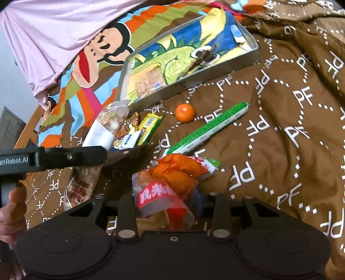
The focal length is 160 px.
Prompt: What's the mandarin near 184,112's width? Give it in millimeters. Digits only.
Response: 35

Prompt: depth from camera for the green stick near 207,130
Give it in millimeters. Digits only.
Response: 208

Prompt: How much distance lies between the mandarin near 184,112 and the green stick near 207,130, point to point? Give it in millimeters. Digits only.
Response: 70

